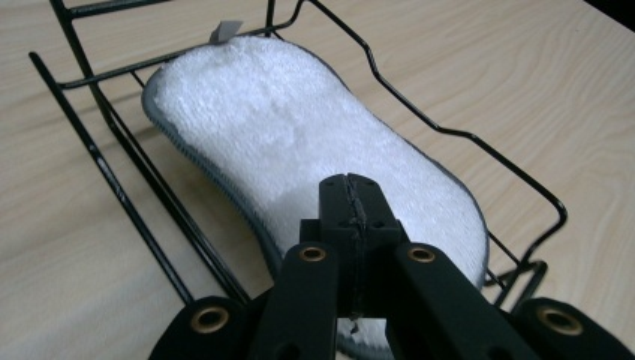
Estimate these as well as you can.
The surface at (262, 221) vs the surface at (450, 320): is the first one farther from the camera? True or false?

true

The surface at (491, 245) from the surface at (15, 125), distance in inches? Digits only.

10.6

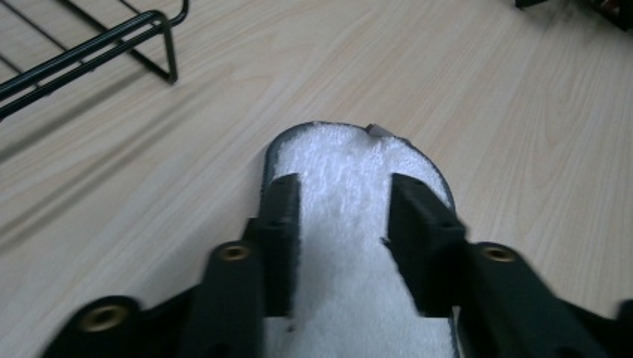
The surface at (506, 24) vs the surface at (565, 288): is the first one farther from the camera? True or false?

true

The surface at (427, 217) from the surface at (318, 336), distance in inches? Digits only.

2.3

